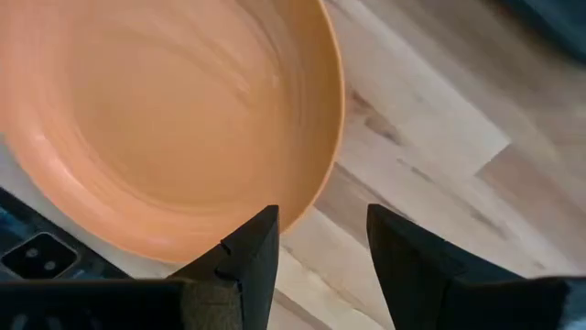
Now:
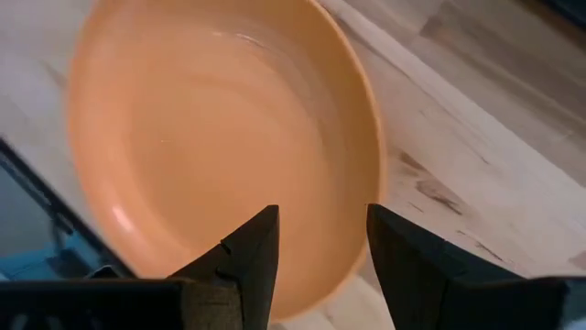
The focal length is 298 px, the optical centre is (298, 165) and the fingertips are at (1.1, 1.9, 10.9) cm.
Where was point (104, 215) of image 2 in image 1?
[39, 170]
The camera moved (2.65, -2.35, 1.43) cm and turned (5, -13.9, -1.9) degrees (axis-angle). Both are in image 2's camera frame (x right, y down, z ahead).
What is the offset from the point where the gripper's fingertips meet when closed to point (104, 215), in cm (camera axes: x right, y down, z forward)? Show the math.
Match in image 1: (39, 170)
Lens distortion: small
Corrected for the turn = (39, 170) rotated by (-5, 13.9, 1.9) degrees = (144, 187)
Shift in x = 144 - 104 = 40 px
Pixels from centre = 144 - 298 = -154 px
Depth = (focal length · move right - pixels from centre · move ahead) / shift = (298 · 2.65 - (-154) · 1.43) / 40 = (789.7 - (-220.22)) / 40 = 1009.92 / 40 = 25.2 cm
Right of the camera ≈ -16.6 cm
Down from the camera ≈ 4.3 cm
From the fingertips = (right, down, depth) - fingertips = (-16.6, 4.3, 25.2) - (1.1, 1.9, 10.9) = (-17.7, 2.4, 14.3) cm
Would the fingertips close on that exact spot? no
